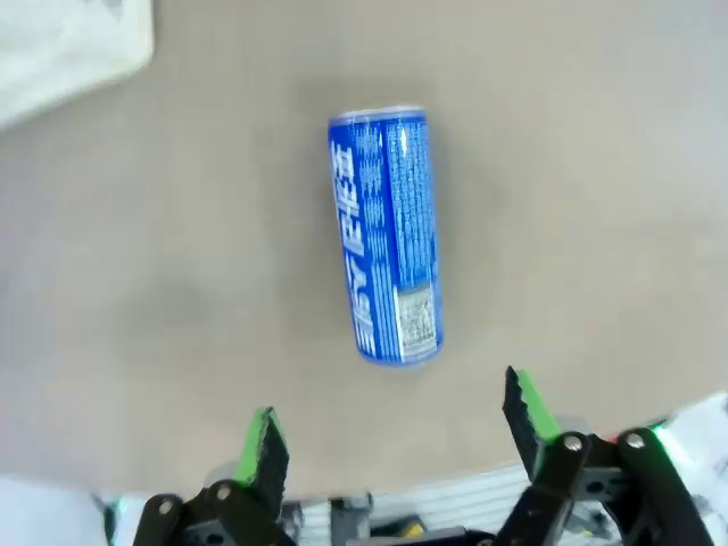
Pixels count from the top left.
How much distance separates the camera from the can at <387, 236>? approx. 0.198 m
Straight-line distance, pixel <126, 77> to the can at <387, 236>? approx. 0.186 m
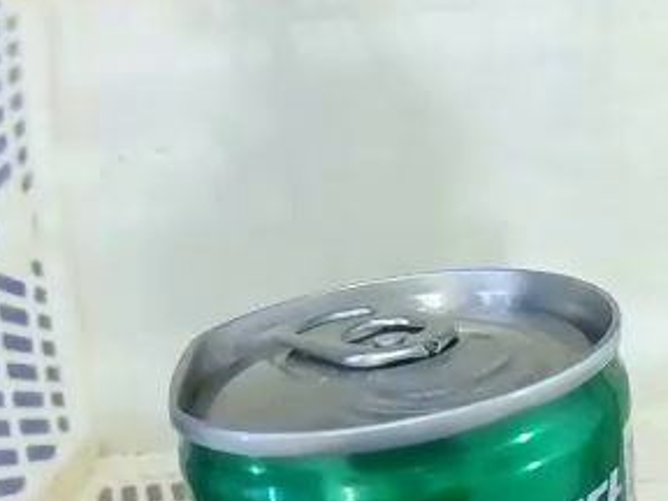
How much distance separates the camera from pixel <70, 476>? approx. 0.355 m
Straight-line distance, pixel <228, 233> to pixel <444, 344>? approx. 0.296 m
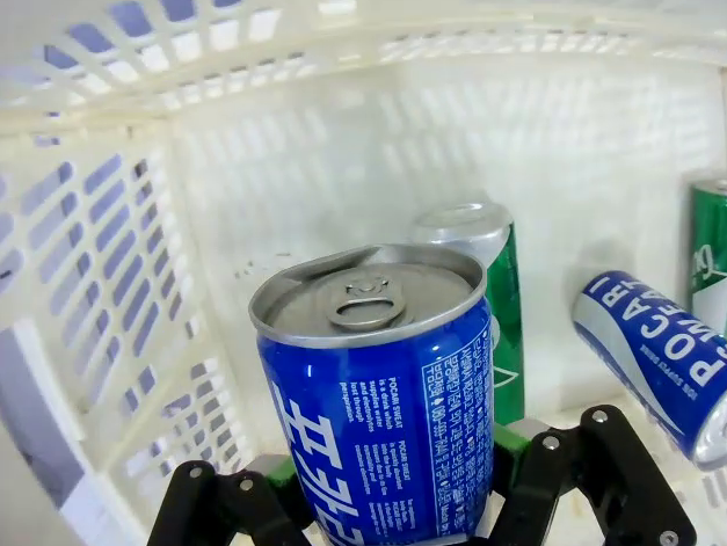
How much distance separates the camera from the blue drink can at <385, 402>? approx. 0.081 m
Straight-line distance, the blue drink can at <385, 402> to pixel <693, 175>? approx. 0.264 m
